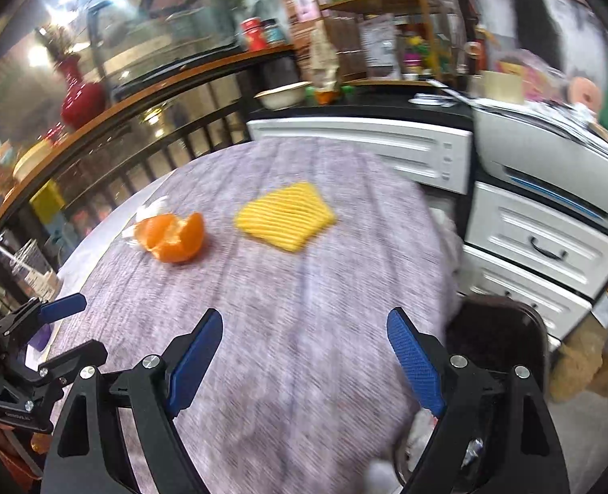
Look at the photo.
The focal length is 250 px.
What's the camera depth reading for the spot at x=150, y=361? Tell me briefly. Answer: It's about 6.8 cm away.
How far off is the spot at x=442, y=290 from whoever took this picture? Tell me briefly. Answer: The spot at x=442, y=290 sits about 16.7 cm away.
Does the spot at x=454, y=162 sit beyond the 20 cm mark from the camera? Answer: Yes
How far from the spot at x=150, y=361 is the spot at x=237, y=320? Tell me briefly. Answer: Roughly 12.7 cm in a straight line.
